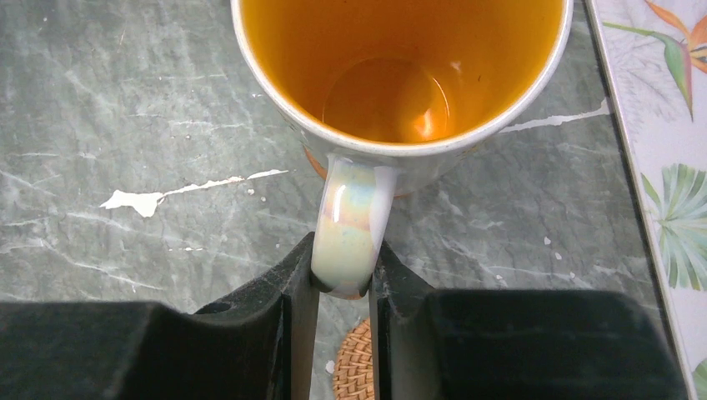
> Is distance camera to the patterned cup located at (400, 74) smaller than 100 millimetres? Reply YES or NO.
NO
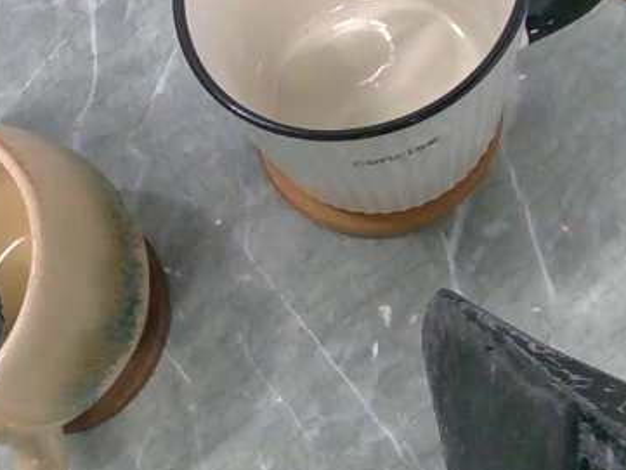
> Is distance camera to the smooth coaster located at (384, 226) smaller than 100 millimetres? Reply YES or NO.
NO
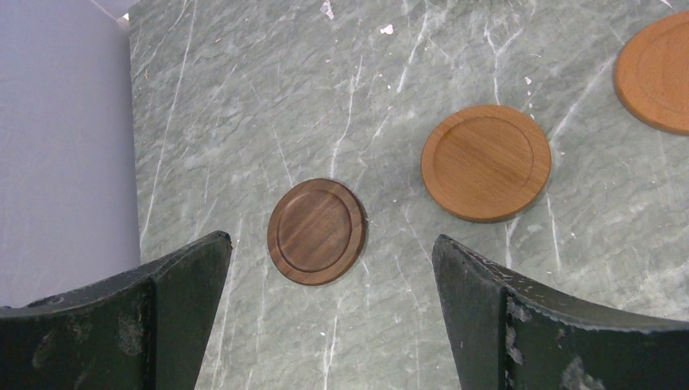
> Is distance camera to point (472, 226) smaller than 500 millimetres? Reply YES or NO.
YES
